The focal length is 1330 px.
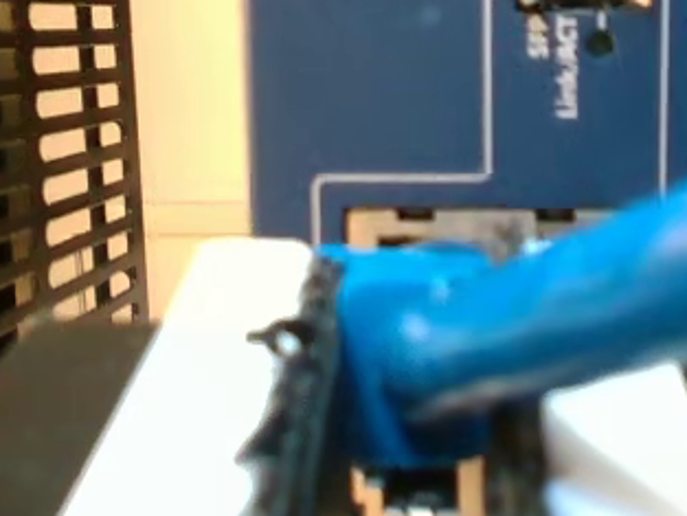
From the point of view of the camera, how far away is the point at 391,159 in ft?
0.43

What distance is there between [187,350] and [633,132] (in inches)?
2.14

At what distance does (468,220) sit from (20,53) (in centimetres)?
38.1

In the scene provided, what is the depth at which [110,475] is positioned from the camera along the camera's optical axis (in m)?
0.08

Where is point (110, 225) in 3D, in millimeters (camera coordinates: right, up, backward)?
(-96, 14, -564)

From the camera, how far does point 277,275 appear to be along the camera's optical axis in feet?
0.34

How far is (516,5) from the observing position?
12.7 centimetres

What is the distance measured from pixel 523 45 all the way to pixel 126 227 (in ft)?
1.53

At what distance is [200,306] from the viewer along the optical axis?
9.9cm

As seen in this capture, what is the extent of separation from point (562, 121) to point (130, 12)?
489 millimetres

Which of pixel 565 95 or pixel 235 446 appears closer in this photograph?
pixel 235 446

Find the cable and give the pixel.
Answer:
(459,332)

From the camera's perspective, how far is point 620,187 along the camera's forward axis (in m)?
0.13

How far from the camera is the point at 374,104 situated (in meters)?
0.13

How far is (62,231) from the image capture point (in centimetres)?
51.5

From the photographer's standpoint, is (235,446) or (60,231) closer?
(235,446)

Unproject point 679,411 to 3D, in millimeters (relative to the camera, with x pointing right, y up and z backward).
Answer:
(21, -10, -84)
